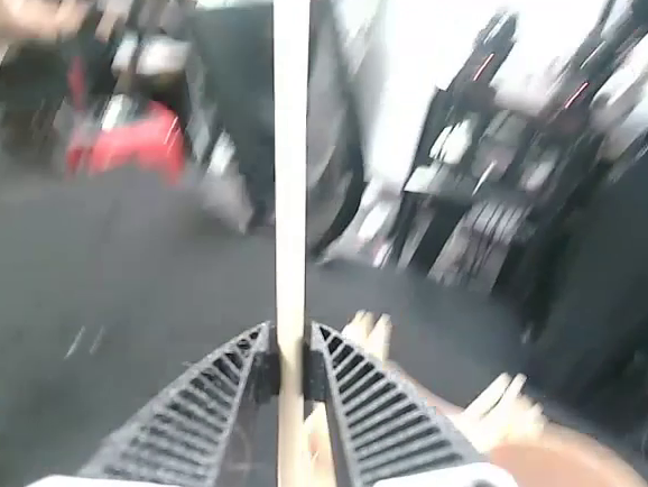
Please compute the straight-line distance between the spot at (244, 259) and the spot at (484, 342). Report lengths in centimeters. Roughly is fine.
27 cm
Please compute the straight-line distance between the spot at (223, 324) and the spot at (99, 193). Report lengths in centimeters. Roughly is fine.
28 cm
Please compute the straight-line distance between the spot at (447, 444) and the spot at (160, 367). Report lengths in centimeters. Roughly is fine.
39 cm
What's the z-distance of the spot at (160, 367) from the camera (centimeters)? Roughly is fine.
43 cm
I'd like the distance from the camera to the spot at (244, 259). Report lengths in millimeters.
573 mm
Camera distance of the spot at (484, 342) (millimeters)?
532 mm
